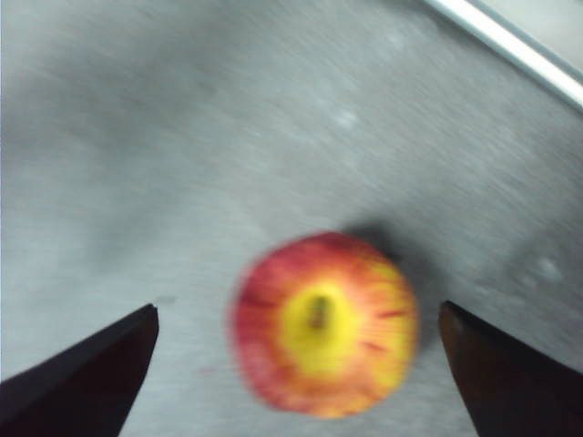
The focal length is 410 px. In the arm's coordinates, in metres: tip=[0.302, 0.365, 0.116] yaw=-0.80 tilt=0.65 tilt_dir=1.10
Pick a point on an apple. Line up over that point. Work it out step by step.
Apple: pixel (322, 323)
Spot straight below the gripper: (315, 316)
Offset right in the image ≈ 0.003 m
Offset up in the image ≈ -0.003 m
Image right, in the arm's axes = (cos(yaw), sin(yaw)) = (cos(-0.80), sin(-0.80)) = (0.697, -0.717)
Image up, in the arm's axes = (-sin(yaw), cos(yaw)) = (0.717, 0.697)
Move = offset right × image right + offset up × image up = 0.003 × (0.697, -0.717) + (-0.003) × (0.717, 0.697) = (0.000, -0.004) m
Goal = tip + move = (0.302, 0.365) + (0.000, -0.004) = (0.302, 0.361) m
Length of the move = √(0.000² + (-0.004)²) = 0.004 m
Already lined up (within 0.02 m)? 0.004 < 0.02, so yes
